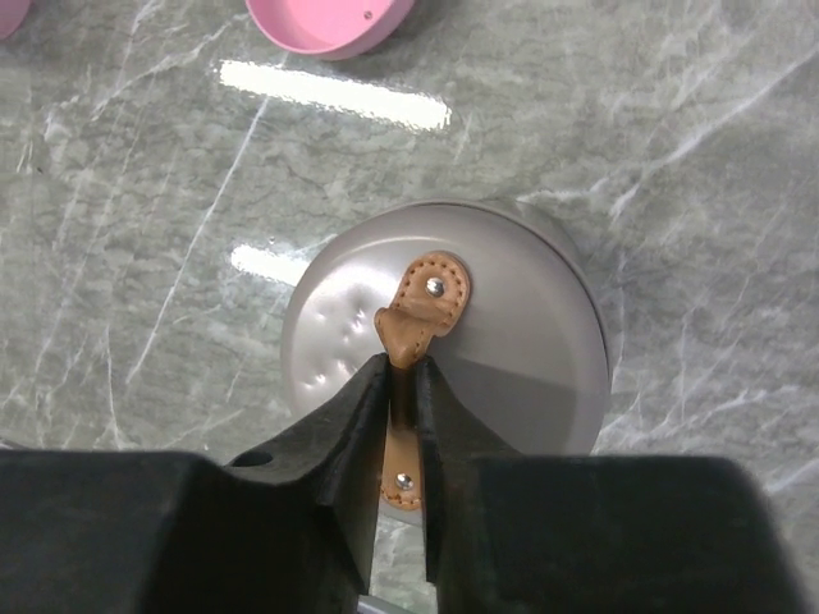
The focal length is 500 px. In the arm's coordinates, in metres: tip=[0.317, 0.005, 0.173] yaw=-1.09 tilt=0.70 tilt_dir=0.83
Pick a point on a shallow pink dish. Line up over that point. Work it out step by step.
Shallow pink dish: at (323, 28)
Where the gripper would land: (400, 366)
Offset right in the picture ≈ -0.096 m
Offset up in the picture ≈ 0.140 m
Picture right, in the arm's axes = (cos(yaw), sin(yaw)) = (cos(-1.09), sin(-1.09)) = (0.462, -0.887)
Picture up, in the arm's axes = (-sin(yaw), cos(yaw)) = (0.887, 0.462)
Move = offset right × picture right + offset up × picture up = -0.096 × (0.462, -0.887) + 0.140 × (0.887, 0.462) = (0.080, 0.150) m
Goal = tip + move = (0.317, 0.005) + (0.080, 0.150) = (0.397, 0.155) m
Distance to move = √(0.080² + 0.150²) = 0.170 m
Lined up to begin with (within 0.02 m)? 0.170 ≥ 0.02, so no
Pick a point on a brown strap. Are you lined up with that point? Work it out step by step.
Brown strap: at (430, 299)
Where the gripper would land: (400, 366)
Offset right in the picture ≈ 0.010 m
Offset up in the picture ≈ 0.021 m
Picture right, in the arm's axes = (cos(yaw), sin(yaw)) = (cos(-1.09), sin(-1.09)) = (0.462, -0.887)
Picture up, in the arm's axes = (-sin(yaw), cos(yaw)) = (0.887, 0.462)
Move = offset right × picture right + offset up × picture up = 0.010 × (0.462, -0.887) + 0.021 × (0.887, 0.462) = (0.023, 0.001) m
Goal = tip + move = (0.317, 0.005) + (0.023, 0.001) = (0.340, 0.006) m
Distance to move = √(0.023² + 0.001²) = 0.023 m
Lined up (within 0.02 m)? 0.023 ≥ 0.02, so no
